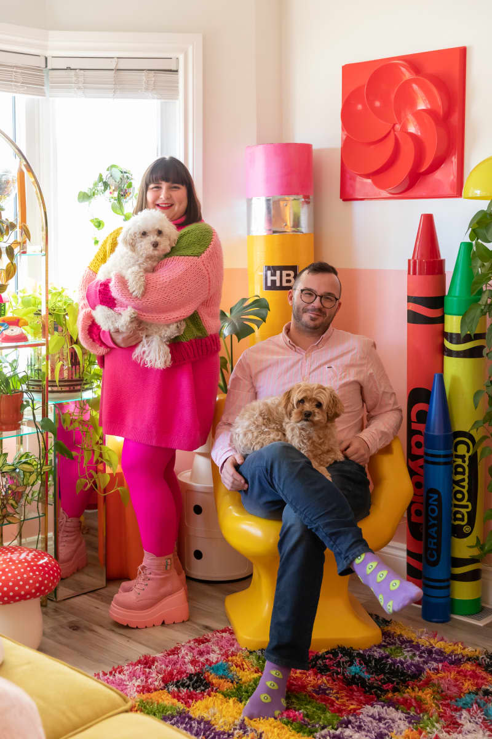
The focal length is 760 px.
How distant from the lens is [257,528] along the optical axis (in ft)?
7.84

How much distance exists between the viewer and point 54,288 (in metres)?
2.94

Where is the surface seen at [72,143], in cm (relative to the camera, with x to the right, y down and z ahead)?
(-76, -99, 334)

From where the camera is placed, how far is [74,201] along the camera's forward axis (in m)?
3.38

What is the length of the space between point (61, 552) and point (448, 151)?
2111mm

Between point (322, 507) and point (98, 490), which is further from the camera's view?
point (98, 490)

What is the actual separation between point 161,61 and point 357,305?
136 cm

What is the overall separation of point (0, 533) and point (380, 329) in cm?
165

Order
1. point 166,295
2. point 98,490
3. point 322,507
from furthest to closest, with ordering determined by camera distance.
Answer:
1. point 98,490
2. point 166,295
3. point 322,507

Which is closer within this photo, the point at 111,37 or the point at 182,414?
the point at 182,414

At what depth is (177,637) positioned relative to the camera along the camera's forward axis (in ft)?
8.34

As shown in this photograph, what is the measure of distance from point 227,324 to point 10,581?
4.08 ft

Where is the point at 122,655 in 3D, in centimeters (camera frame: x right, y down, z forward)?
(-39, 90, 241)

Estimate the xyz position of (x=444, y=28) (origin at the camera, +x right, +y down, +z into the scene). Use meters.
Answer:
(0.73, -1.25, 2.80)

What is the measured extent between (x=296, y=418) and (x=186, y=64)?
183 centimetres

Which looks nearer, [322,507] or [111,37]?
[322,507]

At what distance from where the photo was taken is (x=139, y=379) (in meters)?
2.60

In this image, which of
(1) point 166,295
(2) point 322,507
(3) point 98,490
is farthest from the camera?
(3) point 98,490

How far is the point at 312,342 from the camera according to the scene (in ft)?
8.83

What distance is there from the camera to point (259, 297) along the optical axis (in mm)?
3221

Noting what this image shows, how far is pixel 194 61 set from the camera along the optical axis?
329cm

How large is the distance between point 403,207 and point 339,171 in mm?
371

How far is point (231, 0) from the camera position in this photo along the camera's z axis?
332cm
